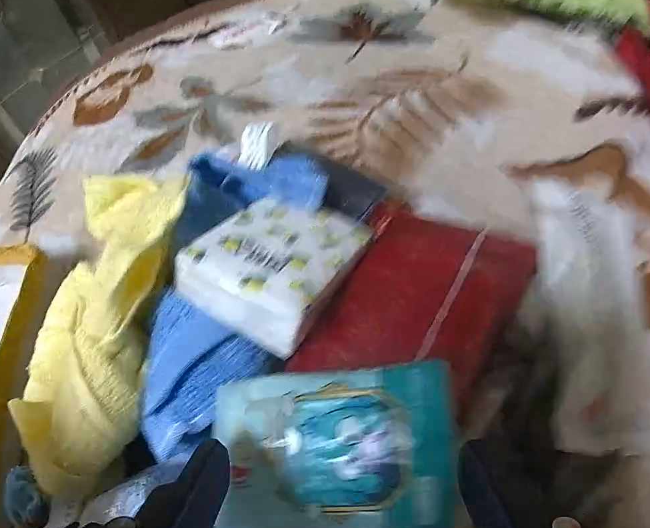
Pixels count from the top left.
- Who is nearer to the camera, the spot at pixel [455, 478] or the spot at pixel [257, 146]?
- The spot at pixel [455, 478].
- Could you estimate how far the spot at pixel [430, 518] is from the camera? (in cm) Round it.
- 9 cm.
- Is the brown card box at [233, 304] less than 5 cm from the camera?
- I don't see a brown card box.
